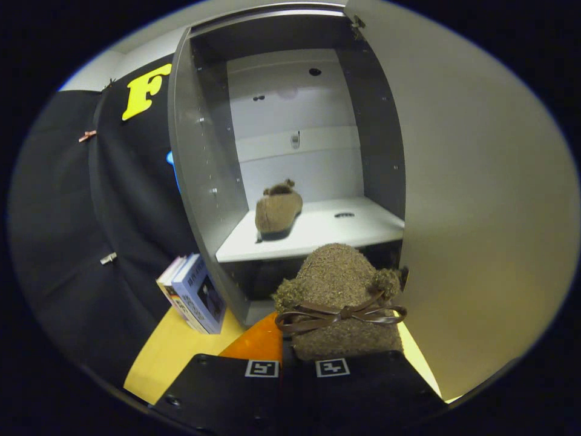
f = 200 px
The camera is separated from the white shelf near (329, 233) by 34.8 centimetres.
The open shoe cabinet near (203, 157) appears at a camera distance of 32.6 centimetres.
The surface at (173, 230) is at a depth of 75.6 centimetres.
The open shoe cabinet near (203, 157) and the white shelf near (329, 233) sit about 28.2 centimetres from each other.
